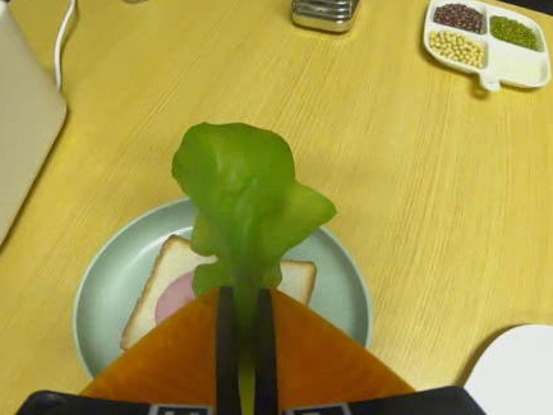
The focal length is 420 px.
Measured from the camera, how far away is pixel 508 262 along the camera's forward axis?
0.983ft

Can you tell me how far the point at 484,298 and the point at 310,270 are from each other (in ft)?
0.456

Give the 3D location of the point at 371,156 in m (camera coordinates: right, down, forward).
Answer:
(0.083, -0.049, 0.358)

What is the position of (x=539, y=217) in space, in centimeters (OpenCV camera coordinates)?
(22.9, 2.2, 31.6)

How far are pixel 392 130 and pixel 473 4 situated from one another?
0.278m

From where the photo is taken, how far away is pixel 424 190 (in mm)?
338

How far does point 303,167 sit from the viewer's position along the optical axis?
35.5cm

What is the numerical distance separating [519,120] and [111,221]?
1.323 ft

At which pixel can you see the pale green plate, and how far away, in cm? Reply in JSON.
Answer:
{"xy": [100, 280], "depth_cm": 27.3}

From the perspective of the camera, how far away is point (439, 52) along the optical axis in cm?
40.6

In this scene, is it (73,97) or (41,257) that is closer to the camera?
(41,257)

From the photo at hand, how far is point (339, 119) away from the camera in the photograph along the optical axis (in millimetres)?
382

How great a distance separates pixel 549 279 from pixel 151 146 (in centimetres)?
37.6

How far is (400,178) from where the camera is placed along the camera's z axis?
13.60 inches

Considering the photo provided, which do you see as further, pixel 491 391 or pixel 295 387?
pixel 491 391

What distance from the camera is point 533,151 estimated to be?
13.85 inches

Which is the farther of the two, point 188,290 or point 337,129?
point 337,129

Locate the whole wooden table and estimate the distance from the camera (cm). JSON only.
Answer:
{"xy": [445, 203], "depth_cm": 33.1}

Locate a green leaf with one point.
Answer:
(247, 197)

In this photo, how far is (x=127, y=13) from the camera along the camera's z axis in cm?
50.1
